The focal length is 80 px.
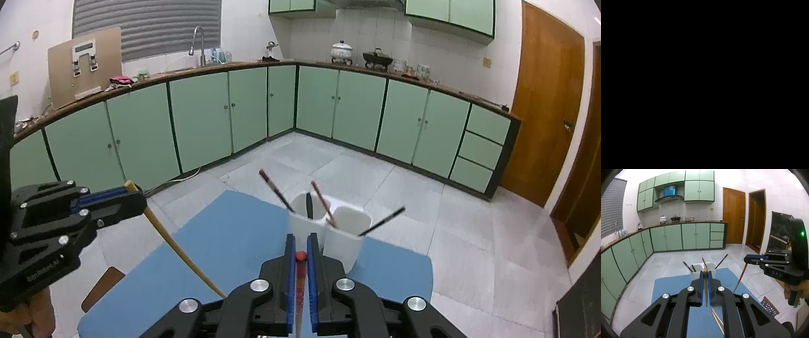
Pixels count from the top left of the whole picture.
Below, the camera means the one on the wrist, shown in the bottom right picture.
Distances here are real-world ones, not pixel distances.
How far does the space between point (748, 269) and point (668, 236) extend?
80.55 inches

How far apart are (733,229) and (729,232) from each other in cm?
18.4

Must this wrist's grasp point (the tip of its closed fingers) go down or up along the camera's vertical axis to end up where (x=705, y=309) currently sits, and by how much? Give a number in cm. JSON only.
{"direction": "down", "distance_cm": 23.2}

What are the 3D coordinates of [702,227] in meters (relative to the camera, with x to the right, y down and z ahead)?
(-0.086, -0.674, 1.937)

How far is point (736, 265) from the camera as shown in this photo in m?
1.542

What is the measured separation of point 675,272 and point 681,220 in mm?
1484

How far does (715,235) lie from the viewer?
2.068m

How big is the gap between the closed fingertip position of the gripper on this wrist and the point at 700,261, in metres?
1.558

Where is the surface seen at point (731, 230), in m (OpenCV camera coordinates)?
(0.911, -0.839, 2.619)

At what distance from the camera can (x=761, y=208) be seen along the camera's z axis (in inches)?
83.59

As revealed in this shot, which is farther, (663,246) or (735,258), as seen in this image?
(663,246)

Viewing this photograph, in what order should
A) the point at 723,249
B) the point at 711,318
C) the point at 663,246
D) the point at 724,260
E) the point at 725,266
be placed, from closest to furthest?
the point at 711,318, the point at 725,266, the point at 724,260, the point at 663,246, the point at 723,249

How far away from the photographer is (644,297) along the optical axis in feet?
2.450

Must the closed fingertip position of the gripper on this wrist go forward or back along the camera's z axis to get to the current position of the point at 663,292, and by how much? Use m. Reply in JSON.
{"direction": "forward", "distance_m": 0.254}

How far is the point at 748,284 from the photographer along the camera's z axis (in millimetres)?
1053

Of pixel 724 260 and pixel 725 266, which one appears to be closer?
pixel 725 266

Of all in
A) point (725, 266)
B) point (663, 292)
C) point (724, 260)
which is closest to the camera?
point (663, 292)

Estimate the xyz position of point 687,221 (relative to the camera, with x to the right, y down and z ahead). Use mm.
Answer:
(-484, -867, 1947)

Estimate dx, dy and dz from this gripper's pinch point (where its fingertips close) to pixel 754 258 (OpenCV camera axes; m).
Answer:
(0.112, -0.025, 0.026)

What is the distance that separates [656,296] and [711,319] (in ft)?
1.053

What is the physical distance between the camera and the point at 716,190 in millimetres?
1949

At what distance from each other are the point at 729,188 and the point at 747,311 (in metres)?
3.044

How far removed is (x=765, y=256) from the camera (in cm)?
14.8

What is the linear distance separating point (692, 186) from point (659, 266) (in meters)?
2.092

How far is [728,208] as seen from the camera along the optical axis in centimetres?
227.3

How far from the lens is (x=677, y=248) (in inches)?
82.97

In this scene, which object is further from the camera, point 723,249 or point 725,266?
point 723,249
